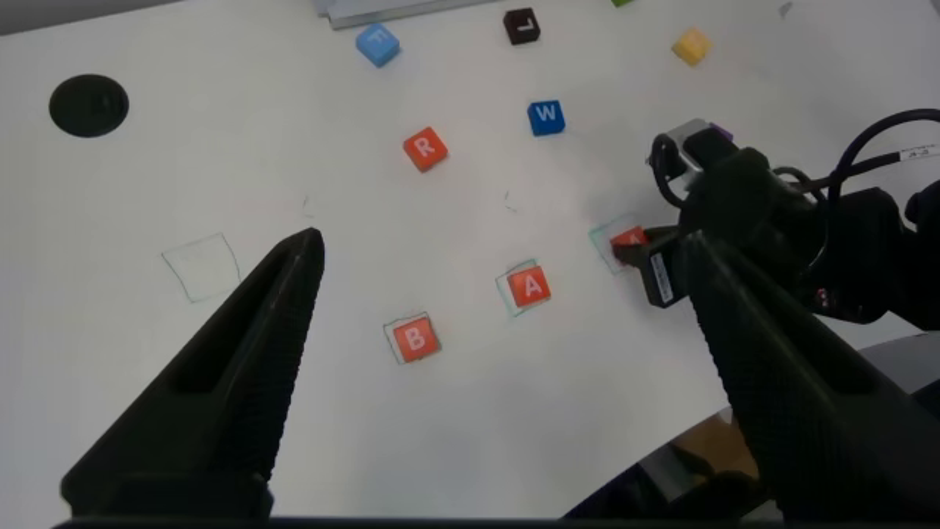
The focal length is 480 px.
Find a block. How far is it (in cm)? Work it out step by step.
Pixel: (376, 43)
Edges: (364, 30), (391, 57)
Size in the image = sqrt((391 - 364)^2 + (57 - 30)^2) = 38 px
True size: about 3.5 cm
Distance = focal length * true size / size in the image = 480 * 3.5 / 38 = 44.2 cm
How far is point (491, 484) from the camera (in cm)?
39.9
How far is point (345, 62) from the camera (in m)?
0.454
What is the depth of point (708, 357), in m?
0.464
